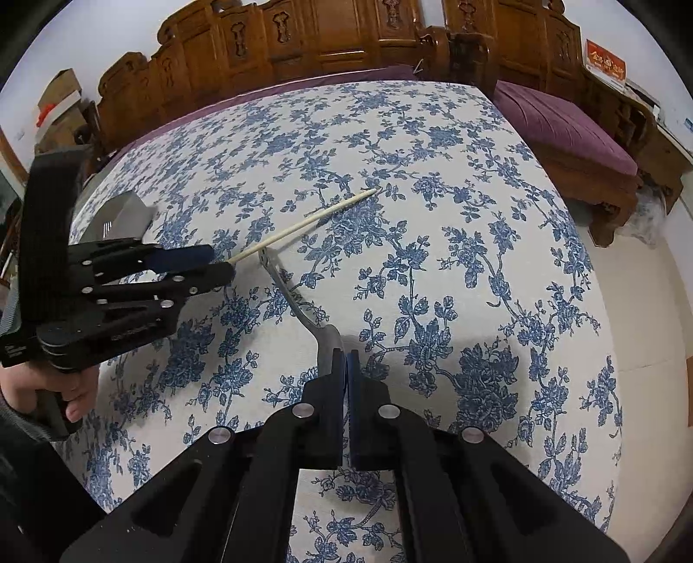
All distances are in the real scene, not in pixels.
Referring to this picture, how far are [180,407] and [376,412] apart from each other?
0.582 feet

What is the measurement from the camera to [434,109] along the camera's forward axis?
0.344 metres

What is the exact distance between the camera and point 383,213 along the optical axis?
23.5 centimetres

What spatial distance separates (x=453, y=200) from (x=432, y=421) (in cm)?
19.6

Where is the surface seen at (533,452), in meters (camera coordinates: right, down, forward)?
(0.125, 0.106, 0.119)

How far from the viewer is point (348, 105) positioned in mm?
382

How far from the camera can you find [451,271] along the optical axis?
0.640 feet

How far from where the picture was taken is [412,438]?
66 mm

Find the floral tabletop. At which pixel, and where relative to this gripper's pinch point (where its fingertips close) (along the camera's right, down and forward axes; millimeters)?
(476,242), offset (111, -79, 76)

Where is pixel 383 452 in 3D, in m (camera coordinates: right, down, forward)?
(0.011, 0.046, 0.066)

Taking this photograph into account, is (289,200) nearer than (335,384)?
No

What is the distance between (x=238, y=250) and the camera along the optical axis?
0.789 feet

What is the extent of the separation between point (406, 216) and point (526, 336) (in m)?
0.143

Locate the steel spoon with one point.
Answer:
[329,346]

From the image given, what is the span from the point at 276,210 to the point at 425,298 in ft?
0.564

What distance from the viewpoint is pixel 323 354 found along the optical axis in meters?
0.171

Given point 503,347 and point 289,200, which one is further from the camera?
point 289,200

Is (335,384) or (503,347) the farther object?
(503,347)

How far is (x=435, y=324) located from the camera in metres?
0.177
